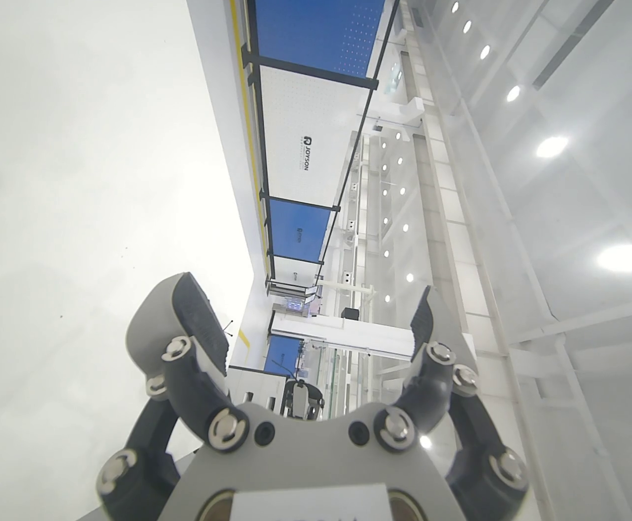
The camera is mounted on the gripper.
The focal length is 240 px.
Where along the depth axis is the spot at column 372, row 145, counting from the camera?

Around 6.832 meters.

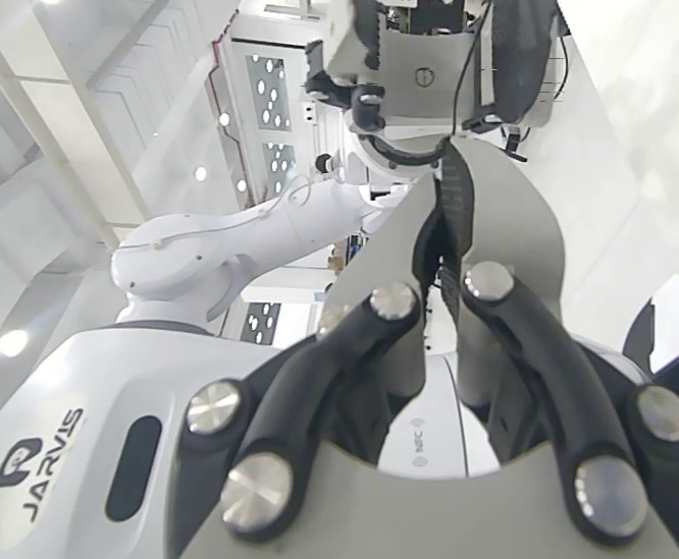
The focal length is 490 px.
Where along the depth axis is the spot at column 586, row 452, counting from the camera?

Around 0.062 meters.

